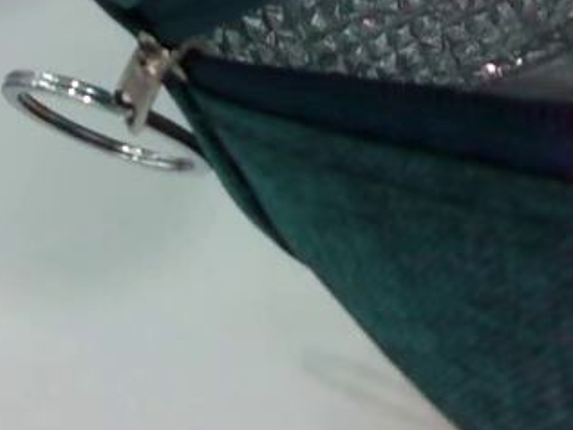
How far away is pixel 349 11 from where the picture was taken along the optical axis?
207 mm

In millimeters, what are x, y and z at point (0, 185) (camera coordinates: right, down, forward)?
(-63, -7, 239)

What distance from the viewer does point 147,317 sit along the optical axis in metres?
0.232

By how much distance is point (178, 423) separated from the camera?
22.9cm

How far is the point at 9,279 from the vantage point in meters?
0.237

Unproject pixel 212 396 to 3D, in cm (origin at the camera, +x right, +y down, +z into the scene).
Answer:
(-1.6, 3.8, 22.9)

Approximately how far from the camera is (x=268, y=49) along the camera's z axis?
0.204 metres

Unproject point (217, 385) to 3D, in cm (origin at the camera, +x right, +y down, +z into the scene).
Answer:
(-1.4, 3.6, 22.9)

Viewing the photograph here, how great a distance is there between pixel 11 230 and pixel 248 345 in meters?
0.059

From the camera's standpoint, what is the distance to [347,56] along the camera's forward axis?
0.683 feet

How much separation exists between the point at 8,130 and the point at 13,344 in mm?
47

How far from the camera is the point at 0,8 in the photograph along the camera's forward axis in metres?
0.242

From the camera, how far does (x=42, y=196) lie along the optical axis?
0.237 meters

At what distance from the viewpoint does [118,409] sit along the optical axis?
0.232 meters
